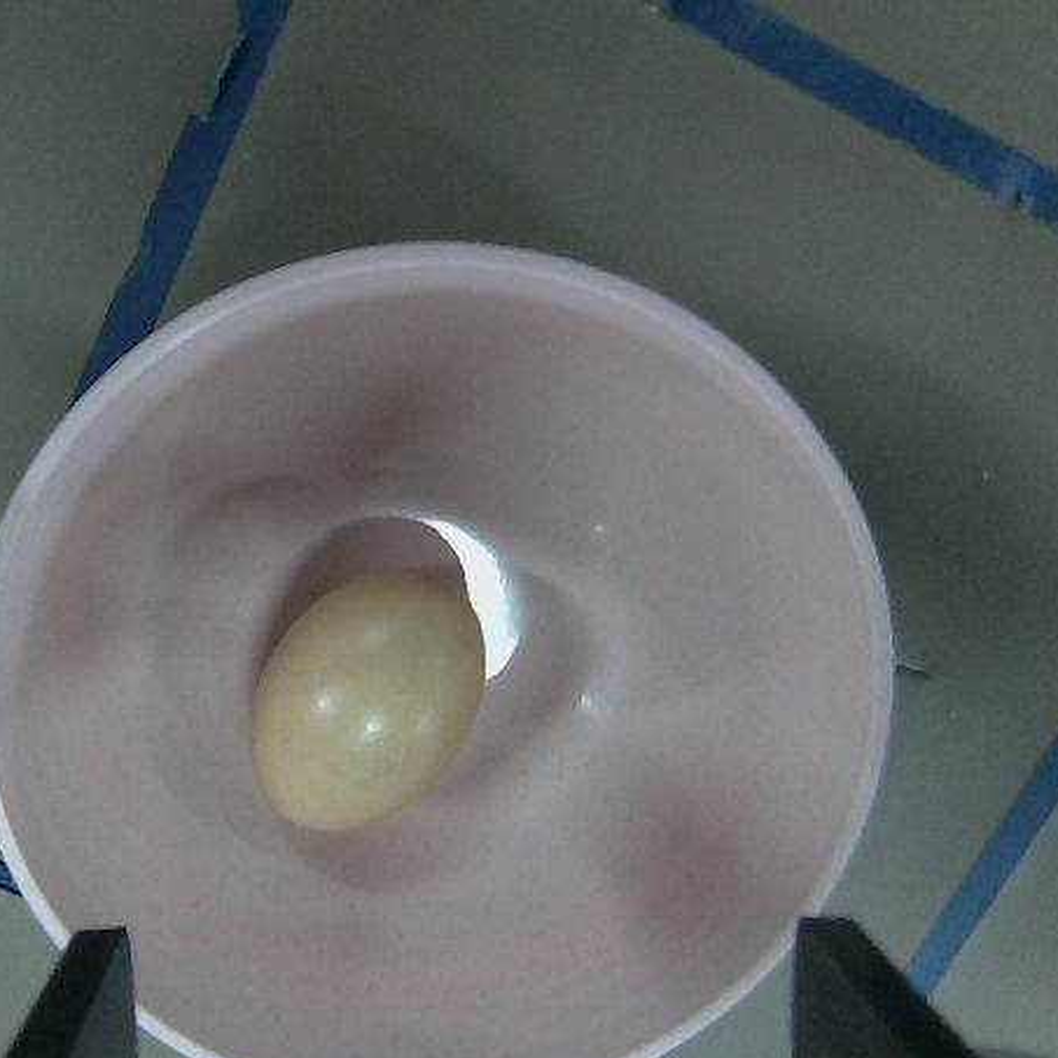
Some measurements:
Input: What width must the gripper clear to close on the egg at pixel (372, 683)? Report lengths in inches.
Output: 1.7 in
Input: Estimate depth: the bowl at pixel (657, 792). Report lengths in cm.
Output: 22.4 cm
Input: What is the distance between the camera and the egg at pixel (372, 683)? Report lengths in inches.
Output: 8.2 in
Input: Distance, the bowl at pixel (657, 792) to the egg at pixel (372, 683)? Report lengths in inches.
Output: 2.6 in
